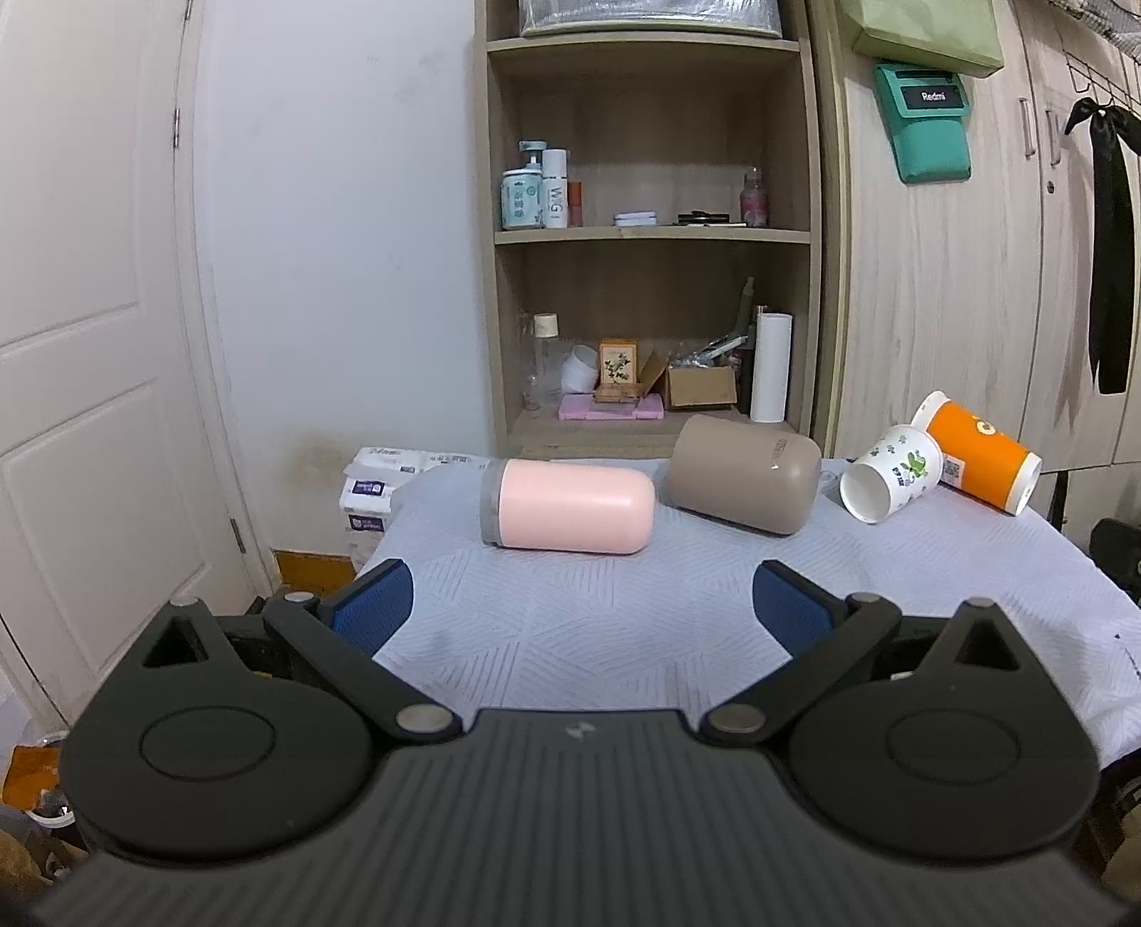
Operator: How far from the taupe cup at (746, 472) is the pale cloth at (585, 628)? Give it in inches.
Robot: ~6.2in
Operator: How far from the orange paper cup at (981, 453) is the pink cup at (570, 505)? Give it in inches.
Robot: ~14.8in
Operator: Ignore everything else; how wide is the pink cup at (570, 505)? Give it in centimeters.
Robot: About 6.0cm across.
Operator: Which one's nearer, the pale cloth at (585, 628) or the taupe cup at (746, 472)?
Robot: It looks like the pale cloth is nearer.
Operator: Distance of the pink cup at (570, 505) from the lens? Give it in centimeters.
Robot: Looks like 34.7cm.
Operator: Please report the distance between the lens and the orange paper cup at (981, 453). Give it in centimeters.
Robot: It's 38.2cm away.
